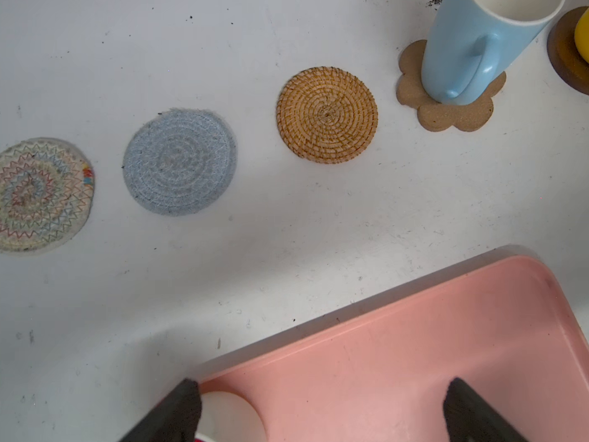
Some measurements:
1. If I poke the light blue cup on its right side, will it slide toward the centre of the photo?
Yes.
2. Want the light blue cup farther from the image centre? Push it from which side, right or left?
Left.
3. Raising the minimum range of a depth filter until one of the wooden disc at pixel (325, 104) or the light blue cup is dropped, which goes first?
The light blue cup.
